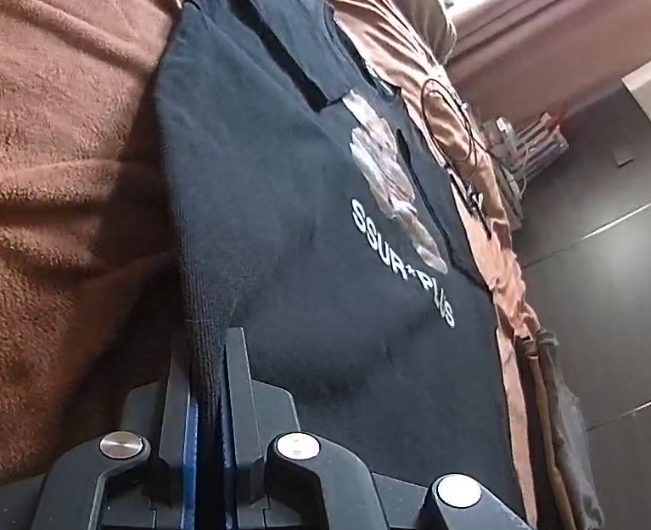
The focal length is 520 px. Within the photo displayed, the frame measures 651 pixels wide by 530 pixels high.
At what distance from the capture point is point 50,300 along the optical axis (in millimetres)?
153

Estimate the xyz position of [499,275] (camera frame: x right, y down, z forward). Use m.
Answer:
(0.320, 0.025, 0.925)

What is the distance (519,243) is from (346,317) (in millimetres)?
1913

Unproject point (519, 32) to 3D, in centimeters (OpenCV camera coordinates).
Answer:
(77.2, -82.8, 175.1)

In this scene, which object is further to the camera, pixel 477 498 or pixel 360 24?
pixel 360 24

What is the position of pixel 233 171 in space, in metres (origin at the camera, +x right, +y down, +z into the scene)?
(-0.045, -0.046, 0.255)

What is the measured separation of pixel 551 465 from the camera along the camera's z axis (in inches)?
27.19

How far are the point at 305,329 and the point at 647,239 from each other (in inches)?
75.24

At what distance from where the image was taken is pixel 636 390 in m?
1.50

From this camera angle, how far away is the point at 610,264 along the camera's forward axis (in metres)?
1.76

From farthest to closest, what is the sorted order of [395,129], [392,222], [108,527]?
[395,129]
[392,222]
[108,527]

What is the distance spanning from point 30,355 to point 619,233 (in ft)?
6.76

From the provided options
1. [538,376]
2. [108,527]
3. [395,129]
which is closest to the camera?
[108,527]

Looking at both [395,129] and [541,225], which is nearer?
[395,129]

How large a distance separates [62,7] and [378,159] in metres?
0.36

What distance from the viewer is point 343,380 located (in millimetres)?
265

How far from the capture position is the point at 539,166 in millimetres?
2055

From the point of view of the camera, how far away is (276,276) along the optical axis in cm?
24.7

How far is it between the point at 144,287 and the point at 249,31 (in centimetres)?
28.4

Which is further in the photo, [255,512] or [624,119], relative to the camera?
[624,119]

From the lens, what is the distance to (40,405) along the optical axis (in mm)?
137

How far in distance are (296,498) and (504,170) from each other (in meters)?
1.99

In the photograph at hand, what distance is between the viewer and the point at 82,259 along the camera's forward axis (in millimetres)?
169
